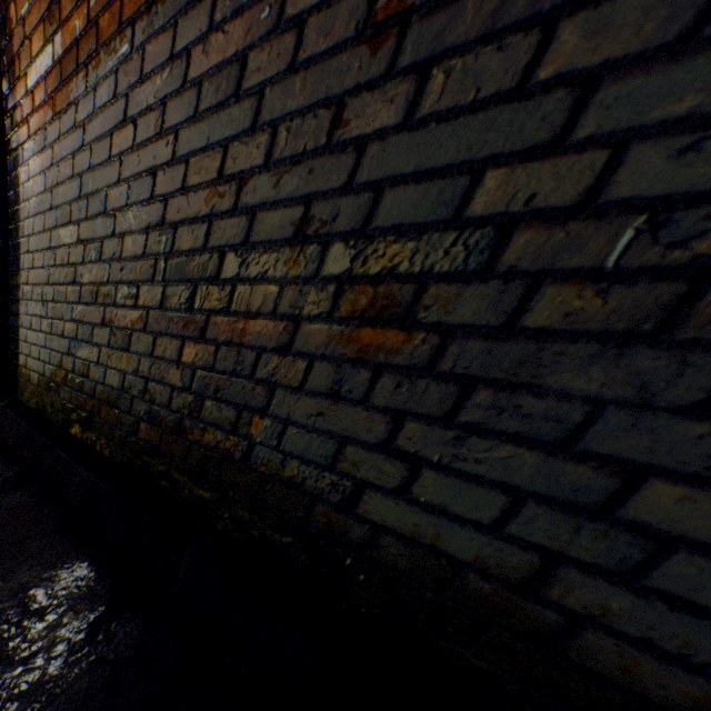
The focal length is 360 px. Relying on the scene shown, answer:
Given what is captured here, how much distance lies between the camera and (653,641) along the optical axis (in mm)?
477

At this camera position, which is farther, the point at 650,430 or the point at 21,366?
the point at 21,366

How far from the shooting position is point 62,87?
136 cm

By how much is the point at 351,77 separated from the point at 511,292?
49cm

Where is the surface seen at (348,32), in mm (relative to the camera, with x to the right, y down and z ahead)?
(-13, -576, 635)

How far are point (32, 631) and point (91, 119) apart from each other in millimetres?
1668

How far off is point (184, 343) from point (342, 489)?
0.67 meters

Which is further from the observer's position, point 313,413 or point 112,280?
point 112,280

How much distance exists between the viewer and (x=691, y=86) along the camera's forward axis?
1.30 ft

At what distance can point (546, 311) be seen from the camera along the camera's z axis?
507 millimetres

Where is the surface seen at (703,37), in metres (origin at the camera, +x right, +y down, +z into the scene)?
(0.38, -0.35, 0.39)

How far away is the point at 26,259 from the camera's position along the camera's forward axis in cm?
193

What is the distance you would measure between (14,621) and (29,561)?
0.24 m

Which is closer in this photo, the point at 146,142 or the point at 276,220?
the point at 276,220

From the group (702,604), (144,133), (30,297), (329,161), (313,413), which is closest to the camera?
(702,604)

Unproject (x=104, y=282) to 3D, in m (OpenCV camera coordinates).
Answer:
(-0.97, -0.28, 1.37)

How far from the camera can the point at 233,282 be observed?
2.99 ft

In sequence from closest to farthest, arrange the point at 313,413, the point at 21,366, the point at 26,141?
1. the point at 313,413
2. the point at 26,141
3. the point at 21,366

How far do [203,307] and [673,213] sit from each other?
0.99 meters

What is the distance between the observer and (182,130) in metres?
0.96

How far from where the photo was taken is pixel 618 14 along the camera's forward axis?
0.43 metres

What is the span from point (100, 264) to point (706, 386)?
1.74m

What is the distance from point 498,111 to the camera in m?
0.51
